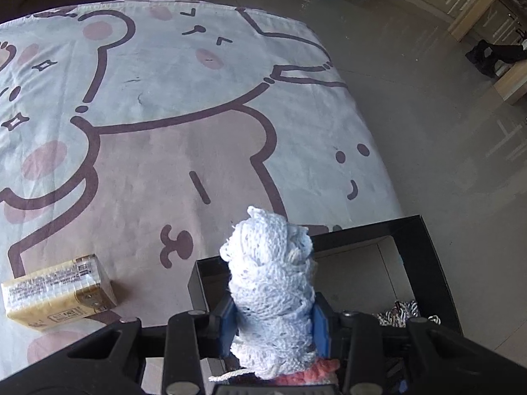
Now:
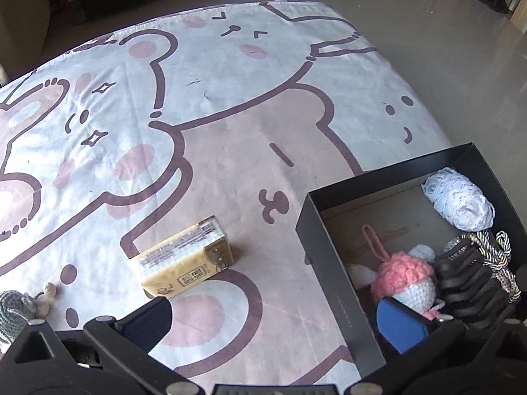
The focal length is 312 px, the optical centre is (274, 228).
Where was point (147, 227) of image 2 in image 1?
[37, 240]
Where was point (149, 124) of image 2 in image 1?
[71, 119]
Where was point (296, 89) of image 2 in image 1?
[240, 112]
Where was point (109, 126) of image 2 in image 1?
[33, 111]
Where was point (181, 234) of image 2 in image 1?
[56, 269]
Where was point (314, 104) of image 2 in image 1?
[255, 134]
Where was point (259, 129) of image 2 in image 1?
[183, 151]
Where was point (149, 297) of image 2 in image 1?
[26, 321]
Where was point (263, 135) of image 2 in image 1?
[186, 159]
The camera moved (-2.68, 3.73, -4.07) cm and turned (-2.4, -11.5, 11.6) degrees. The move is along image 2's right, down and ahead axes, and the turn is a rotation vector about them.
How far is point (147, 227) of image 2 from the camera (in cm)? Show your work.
Same point in image 1: (37, 240)
Lens distortion: too large to triangulate
Estimated depth ≈ 28.1 cm
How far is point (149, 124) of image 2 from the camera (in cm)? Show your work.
Same point in image 1: (71, 119)
Lens distortion: too large to triangulate
Estimated depth ≈ 33.3 cm
